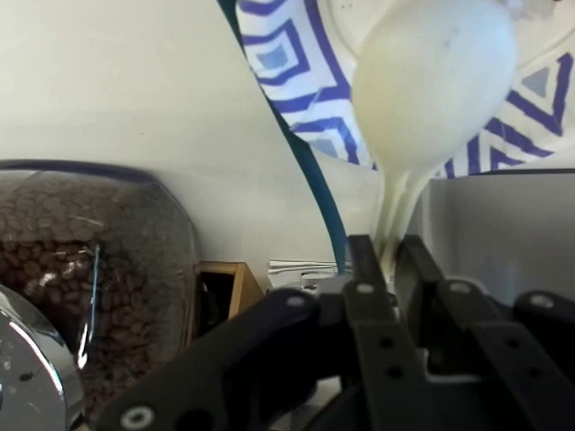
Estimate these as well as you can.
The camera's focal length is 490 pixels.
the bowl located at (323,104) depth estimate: 8.0 in
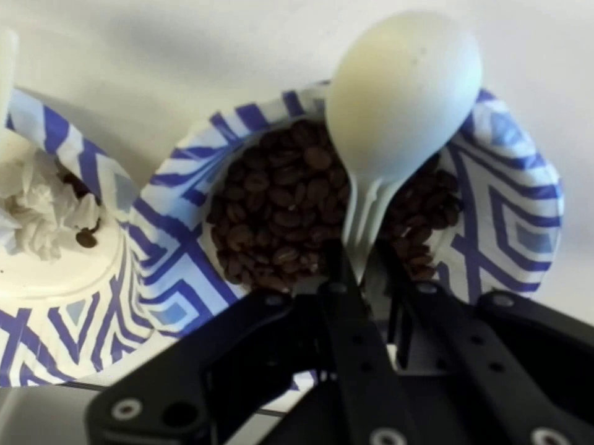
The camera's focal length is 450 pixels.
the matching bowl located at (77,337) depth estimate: 7.6 in
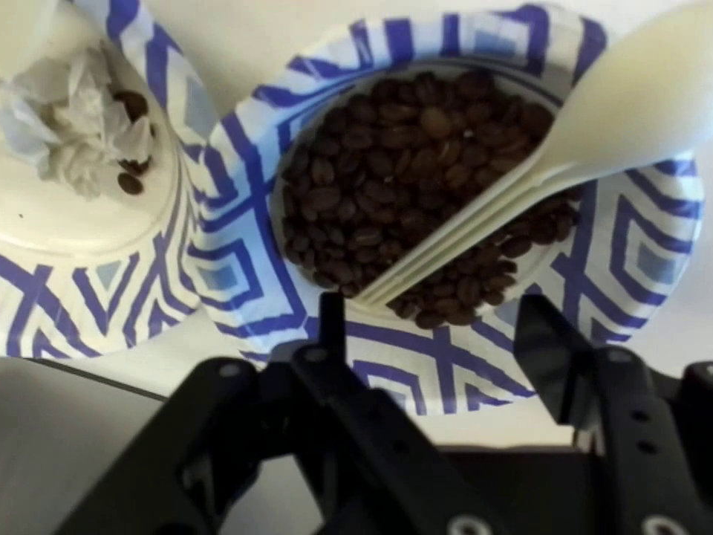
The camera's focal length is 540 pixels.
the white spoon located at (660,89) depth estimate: 4.7 in
